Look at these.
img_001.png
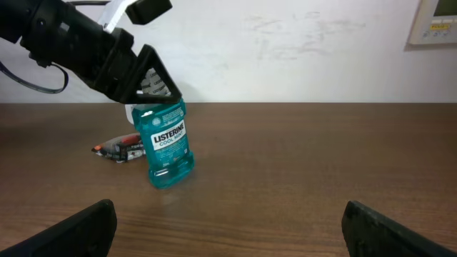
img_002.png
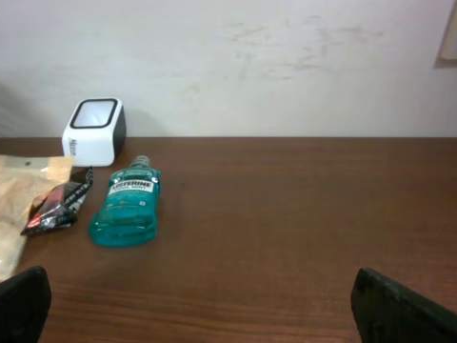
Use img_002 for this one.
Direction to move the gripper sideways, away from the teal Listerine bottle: right.
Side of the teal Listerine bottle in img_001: left.
